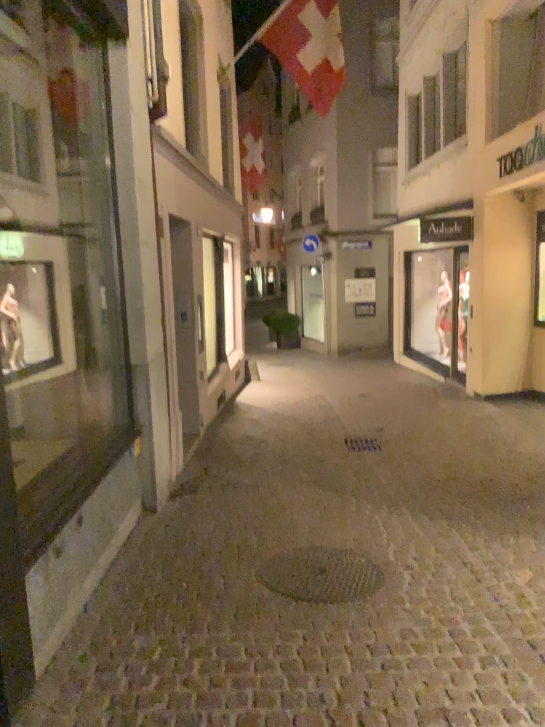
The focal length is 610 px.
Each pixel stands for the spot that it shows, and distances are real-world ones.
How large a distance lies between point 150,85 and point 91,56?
674 mm

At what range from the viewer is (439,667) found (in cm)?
249

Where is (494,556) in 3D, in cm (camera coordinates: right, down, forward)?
(130, 118, 355)

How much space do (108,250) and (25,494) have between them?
1.87 m

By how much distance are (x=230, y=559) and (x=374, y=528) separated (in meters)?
1.04

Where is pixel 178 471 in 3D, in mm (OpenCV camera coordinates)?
(-751, 941, 4930)

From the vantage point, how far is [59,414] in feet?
13.8

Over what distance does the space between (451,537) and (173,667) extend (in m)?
2.07

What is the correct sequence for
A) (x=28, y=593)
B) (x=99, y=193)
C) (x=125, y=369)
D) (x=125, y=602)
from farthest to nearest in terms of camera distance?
(x=125, y=369), (x=99, y=193), (x=125, y=602), (x=28, y=593)

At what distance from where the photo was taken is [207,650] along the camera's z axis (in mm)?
2607

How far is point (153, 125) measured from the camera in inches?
179

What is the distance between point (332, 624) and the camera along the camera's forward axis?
9.27ft

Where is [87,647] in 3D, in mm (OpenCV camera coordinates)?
(-795, 1265, 2631)

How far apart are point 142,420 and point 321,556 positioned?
5.41 ft

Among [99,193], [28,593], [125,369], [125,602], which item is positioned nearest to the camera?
[28,593]

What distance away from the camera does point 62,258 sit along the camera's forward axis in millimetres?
3518

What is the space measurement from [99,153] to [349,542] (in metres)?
2.96

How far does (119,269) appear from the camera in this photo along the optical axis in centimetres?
413

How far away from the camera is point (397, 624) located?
2.82m

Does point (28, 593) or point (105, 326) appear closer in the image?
point (28, 593)

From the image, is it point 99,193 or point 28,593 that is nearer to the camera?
point 28,593

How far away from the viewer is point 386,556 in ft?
11.7
